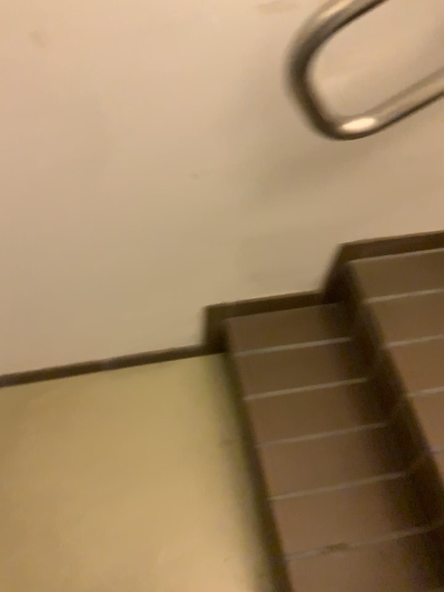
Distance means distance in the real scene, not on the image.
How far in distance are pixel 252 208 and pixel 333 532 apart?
0.64 meters

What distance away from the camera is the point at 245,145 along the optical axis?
779 millimetres

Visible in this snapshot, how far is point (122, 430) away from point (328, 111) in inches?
34.6

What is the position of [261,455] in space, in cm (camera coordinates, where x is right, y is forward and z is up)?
(8, 104, -35)

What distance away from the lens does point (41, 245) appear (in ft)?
2.87

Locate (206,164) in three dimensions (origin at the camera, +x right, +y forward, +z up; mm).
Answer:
(-25, 800, 202)

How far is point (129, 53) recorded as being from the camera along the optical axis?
2.03 ft

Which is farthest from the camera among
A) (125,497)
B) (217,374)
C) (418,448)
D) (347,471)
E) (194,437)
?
(217,374)

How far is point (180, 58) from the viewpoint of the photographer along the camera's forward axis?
64 cm

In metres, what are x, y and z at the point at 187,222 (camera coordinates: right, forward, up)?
(-0.06, 0.91, 0.12)

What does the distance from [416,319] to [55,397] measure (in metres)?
0.88

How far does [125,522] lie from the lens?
3.64 feet

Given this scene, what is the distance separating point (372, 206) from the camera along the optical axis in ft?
3.22

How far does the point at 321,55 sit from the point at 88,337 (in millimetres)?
788

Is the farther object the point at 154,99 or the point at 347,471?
the point at 347,471

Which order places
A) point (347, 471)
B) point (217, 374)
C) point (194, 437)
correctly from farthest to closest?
point (217, 374) → point (194, 437) → point (347, 471)

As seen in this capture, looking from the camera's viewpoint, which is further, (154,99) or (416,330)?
(416,330)

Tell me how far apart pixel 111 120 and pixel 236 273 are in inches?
18.5

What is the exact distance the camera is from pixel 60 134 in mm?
695

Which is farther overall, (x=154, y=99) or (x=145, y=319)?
(x=145, y=319)

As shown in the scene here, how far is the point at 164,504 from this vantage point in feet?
3.73

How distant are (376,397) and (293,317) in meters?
0.27

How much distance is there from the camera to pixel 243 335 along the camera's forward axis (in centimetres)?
120
